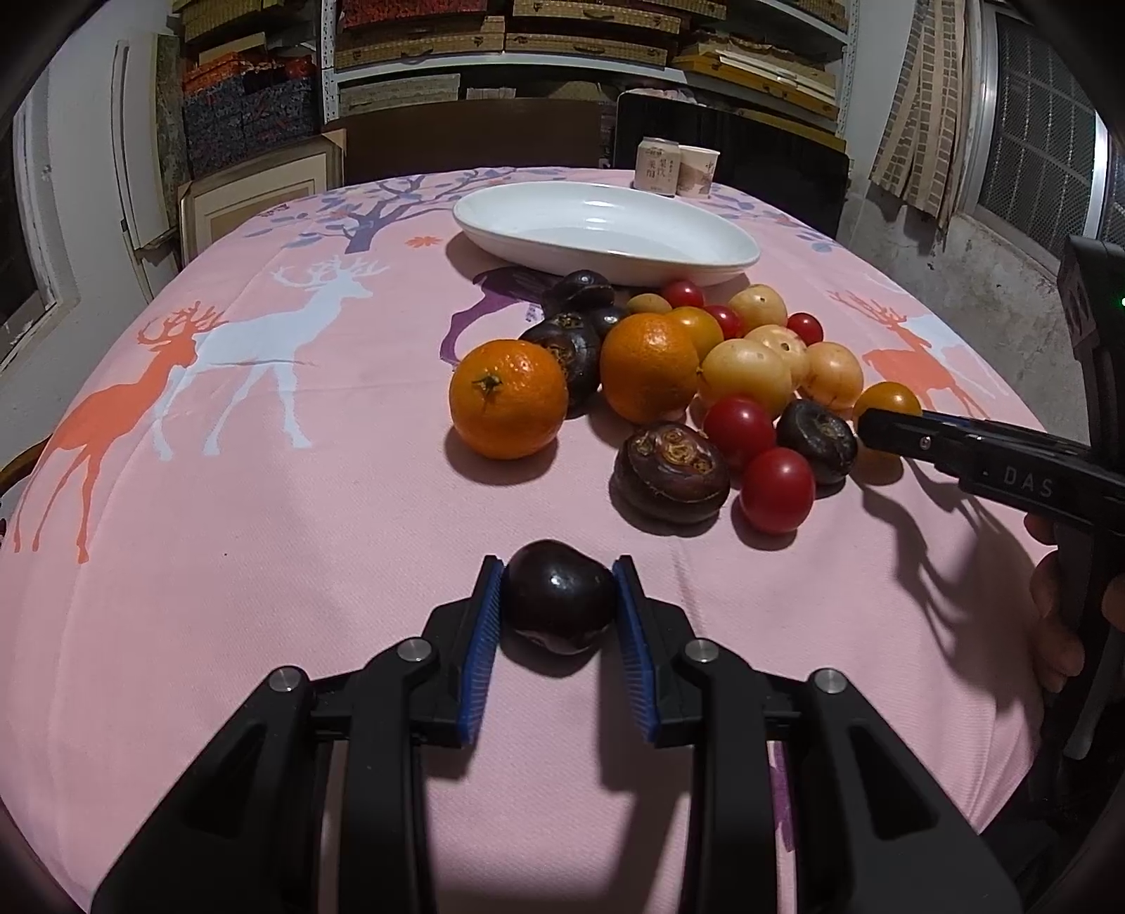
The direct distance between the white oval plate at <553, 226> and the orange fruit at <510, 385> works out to 29.1 cm.
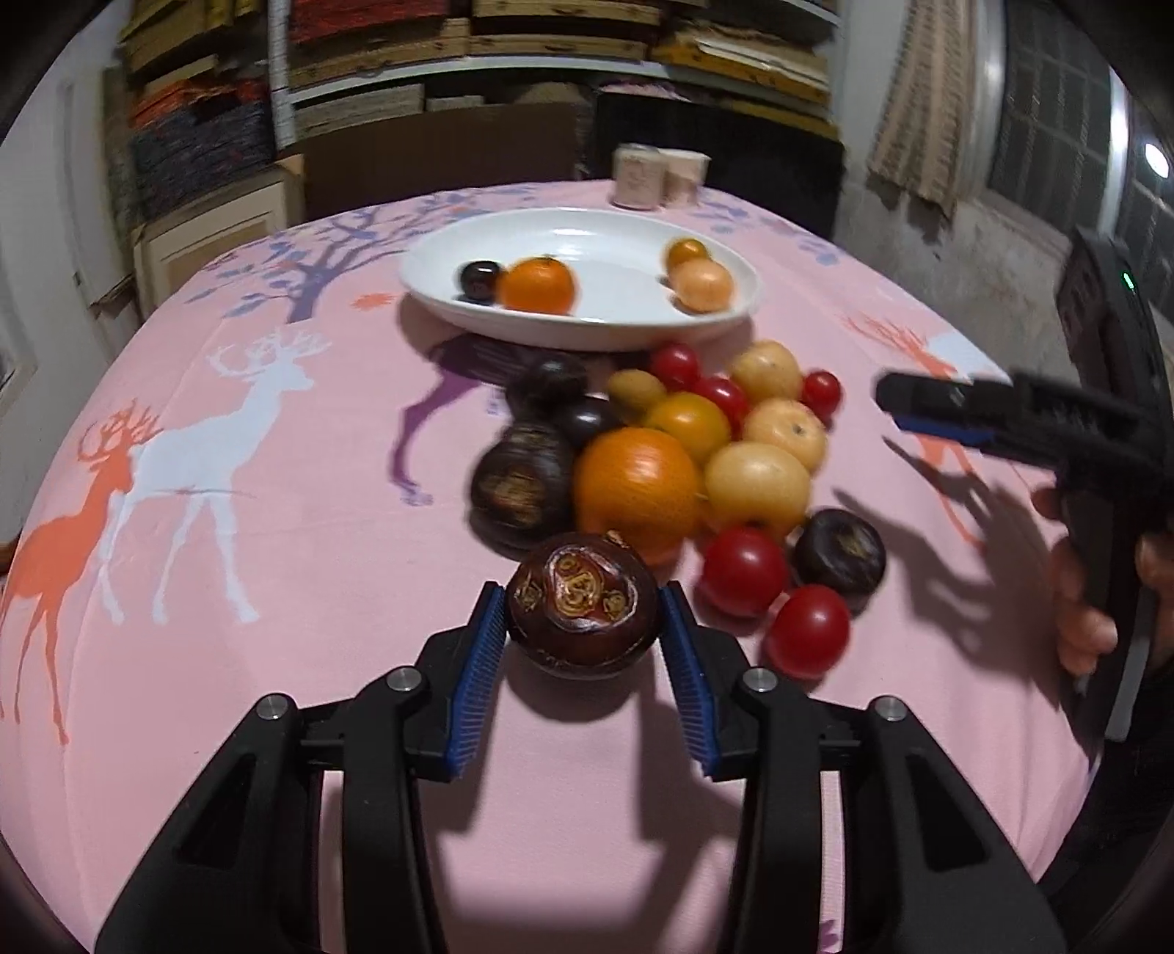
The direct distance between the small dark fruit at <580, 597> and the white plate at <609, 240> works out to 36.4 cm.
